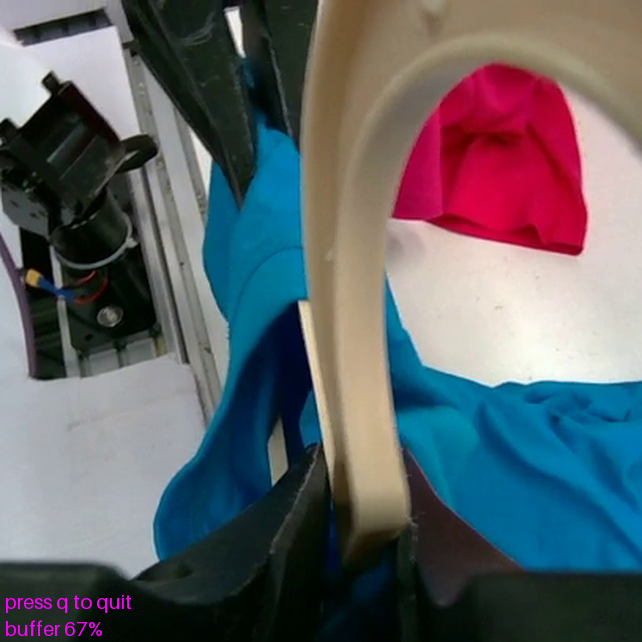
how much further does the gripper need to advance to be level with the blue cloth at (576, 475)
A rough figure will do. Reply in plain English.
Along the tool axis, the blue cloth at (576, 475) sits beyond the tool tip by 0.13 metres.

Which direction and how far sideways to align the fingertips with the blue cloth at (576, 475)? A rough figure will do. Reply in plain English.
I need to move sideways to line up with the blue cloth at (576, 475), and the move is 0.13 metres right.

